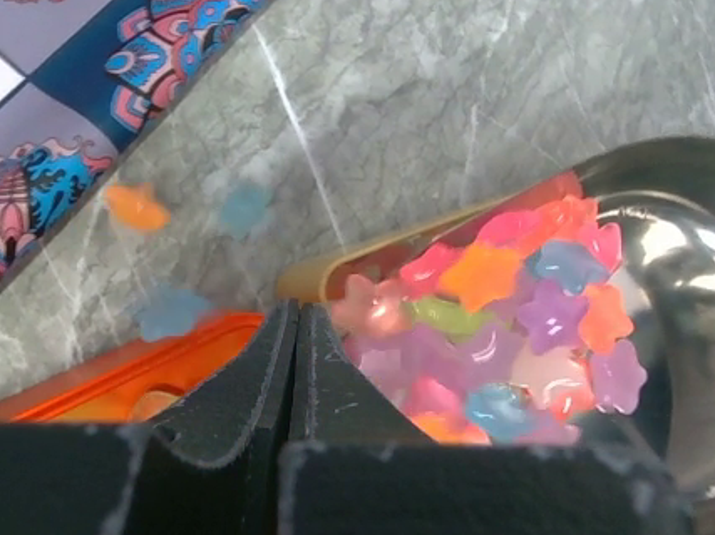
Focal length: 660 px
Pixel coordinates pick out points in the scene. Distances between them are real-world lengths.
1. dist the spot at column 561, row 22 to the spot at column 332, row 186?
14.8 cm
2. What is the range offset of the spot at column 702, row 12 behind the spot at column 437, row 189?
7.1 cm
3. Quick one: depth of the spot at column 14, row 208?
19.7 cm
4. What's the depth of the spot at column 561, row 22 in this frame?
31.7 cm
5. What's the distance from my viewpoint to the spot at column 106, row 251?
23.0 cm
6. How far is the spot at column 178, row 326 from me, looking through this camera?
24.0 cm
